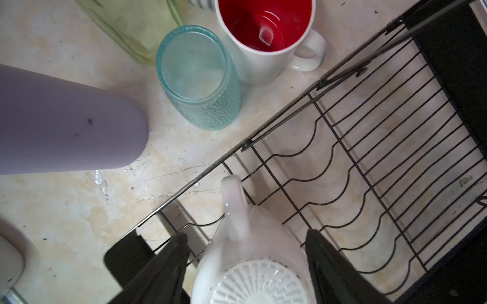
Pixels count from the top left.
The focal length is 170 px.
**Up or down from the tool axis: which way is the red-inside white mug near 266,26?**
Up

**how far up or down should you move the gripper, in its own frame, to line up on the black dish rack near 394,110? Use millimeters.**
Up: 34 mm

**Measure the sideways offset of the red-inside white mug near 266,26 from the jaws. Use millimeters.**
Right: 23 mm

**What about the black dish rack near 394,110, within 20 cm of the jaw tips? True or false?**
False

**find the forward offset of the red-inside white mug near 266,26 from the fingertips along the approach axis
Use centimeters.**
17.7 cm

